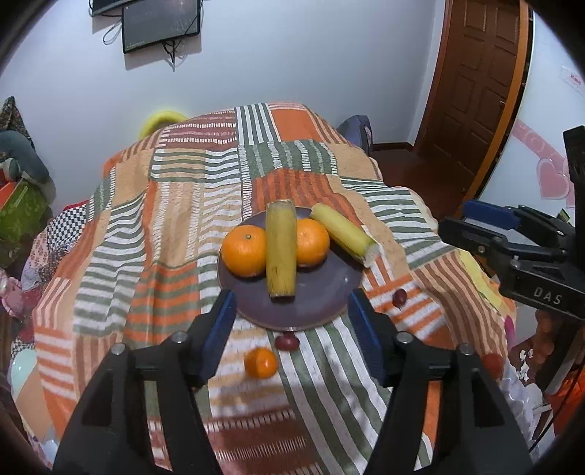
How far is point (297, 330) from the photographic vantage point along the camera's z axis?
23.9 centimetres

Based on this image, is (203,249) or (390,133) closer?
(203,249)

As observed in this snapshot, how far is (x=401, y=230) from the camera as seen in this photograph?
34.7cm

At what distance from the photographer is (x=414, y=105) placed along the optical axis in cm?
163.4

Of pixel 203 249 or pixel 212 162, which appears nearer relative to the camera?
pixel 203 249

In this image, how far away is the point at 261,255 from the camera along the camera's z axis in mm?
265

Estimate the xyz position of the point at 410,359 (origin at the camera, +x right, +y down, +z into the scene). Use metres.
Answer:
(0.038, 0.040, 0.058)

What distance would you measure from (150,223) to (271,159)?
280 millimetres

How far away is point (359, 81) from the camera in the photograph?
4.231 feet

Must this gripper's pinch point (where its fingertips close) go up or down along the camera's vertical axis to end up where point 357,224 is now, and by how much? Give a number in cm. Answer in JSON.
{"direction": "up", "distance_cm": 5.4}

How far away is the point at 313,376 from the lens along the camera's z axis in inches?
7.96

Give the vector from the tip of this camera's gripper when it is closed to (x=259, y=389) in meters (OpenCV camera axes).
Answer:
(-0.035, 0.125, 0.061)

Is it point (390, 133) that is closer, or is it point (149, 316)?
point (149, 316)

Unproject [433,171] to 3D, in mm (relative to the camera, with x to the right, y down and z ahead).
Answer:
(1322, -611, 1770)

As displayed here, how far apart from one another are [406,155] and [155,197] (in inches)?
86.47

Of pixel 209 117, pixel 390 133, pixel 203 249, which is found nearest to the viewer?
pixel 203 249

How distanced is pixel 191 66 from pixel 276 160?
0.959 metres

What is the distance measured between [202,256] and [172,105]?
1121 millimetres

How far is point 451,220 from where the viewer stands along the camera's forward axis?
5.09 inches

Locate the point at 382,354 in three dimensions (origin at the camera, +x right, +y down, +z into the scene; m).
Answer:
(0.030, 0.040, 0.064)

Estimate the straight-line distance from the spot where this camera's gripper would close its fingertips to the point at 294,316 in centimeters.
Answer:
13.5

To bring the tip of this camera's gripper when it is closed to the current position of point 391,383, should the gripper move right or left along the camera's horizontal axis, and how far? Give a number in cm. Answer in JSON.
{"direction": "right", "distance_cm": 3.2}

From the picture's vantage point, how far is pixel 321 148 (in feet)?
1.678

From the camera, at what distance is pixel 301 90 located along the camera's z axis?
120.7 cm

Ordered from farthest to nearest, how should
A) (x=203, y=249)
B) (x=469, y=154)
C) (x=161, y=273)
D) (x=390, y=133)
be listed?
1. (x=390, y=133)
2. (x=469, y=154)
3. (x=203, y=249)
4. (x=161, y=273)

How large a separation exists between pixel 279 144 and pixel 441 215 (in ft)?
4.538

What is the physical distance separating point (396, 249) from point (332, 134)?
1.359ft
